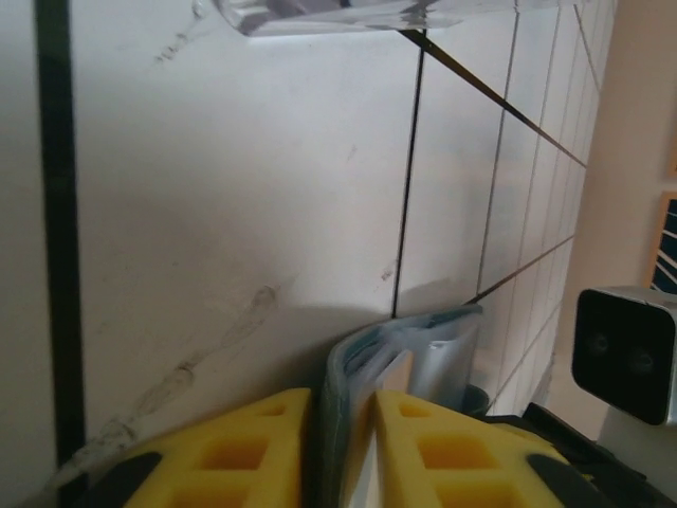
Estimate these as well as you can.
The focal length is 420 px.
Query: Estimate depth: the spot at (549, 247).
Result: 42.5 cm
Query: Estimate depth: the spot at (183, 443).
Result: 6.7 cm
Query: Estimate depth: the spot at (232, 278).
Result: 7.8 cm
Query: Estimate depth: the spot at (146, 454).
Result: 6.4 cm
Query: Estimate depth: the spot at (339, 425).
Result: 8.8 cm
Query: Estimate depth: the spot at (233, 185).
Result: 7.5 cm
